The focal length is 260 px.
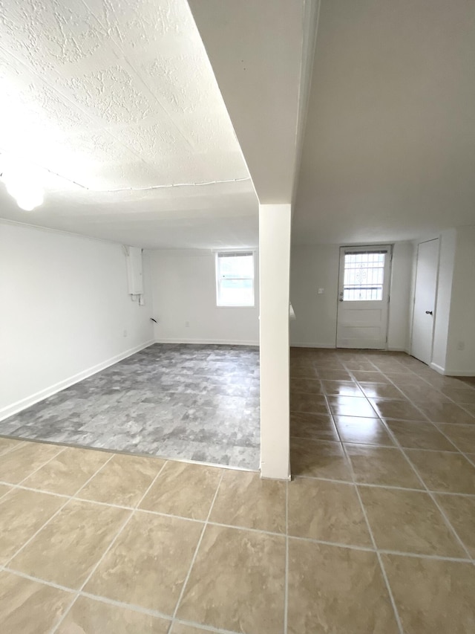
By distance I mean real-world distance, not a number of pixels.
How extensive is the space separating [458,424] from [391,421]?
61cm

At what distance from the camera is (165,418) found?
271 centimetres

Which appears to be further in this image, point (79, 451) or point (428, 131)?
point (79, 451)

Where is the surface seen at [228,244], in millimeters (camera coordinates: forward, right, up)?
(4918, -163, 1373)

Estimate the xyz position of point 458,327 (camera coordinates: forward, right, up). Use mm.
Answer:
(3693, 3161, -149)

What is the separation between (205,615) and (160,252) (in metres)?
5.69

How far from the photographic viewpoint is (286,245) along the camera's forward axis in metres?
1.66

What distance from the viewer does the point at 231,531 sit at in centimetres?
148

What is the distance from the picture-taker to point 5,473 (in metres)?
1.95

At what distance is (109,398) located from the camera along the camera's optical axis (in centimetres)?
323

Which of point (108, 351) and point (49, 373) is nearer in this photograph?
point (49, 373)

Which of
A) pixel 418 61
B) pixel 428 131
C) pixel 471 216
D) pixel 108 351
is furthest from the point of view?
pixel 108 351

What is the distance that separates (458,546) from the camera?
4.55 ft

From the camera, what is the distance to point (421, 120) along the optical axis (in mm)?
1184

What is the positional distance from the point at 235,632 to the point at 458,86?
2335 mm

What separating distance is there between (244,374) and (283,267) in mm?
2605

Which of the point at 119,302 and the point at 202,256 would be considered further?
the point at 202,256

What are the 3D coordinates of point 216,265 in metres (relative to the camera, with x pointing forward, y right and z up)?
(5.67, -0.47, 1.13)

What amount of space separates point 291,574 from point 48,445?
2188 millimetres

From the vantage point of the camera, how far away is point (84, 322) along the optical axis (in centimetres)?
392

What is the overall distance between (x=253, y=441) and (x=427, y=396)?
2335 mm

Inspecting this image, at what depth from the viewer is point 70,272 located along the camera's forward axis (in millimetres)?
3645

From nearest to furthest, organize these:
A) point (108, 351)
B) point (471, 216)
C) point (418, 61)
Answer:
point (418, 61) → point (471, 216) → point (108, 351)
